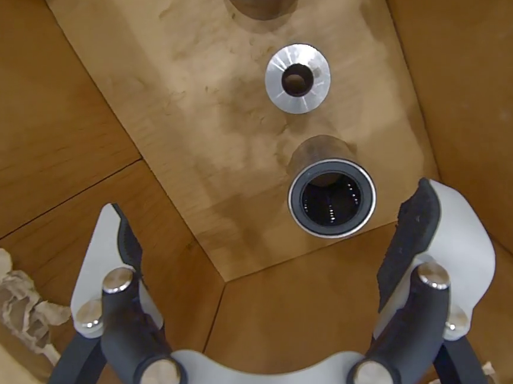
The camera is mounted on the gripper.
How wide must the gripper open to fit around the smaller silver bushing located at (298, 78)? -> Approx. 3.7 cm.
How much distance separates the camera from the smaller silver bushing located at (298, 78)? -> Approx. 16.7 cm.
